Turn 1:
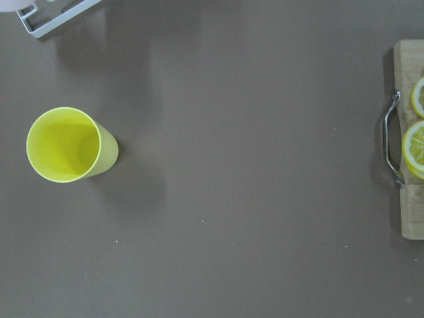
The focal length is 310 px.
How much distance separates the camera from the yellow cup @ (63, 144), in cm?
Maybe 35.6 centimetres.
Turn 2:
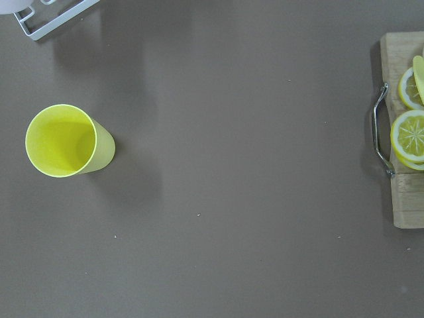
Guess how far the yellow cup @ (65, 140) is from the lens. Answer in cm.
It's roughly 37.5 centimetres from the lens.
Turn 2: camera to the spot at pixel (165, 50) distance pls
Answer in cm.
40.4 centimetres or so.
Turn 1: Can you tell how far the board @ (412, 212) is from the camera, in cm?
That's 35.2 centimetres.
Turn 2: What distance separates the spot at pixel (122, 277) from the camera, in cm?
Depth: 38.4 centimetres.
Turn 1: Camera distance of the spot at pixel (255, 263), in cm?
I'd say 37.1 centimetres.
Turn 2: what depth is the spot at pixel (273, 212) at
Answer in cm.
Somewhere near 38.1 centimetres.
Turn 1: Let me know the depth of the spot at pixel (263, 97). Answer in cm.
Roughly 38.3 centimetres.
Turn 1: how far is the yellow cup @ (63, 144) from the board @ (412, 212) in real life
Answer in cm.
Looks like 40.8 centimetres.
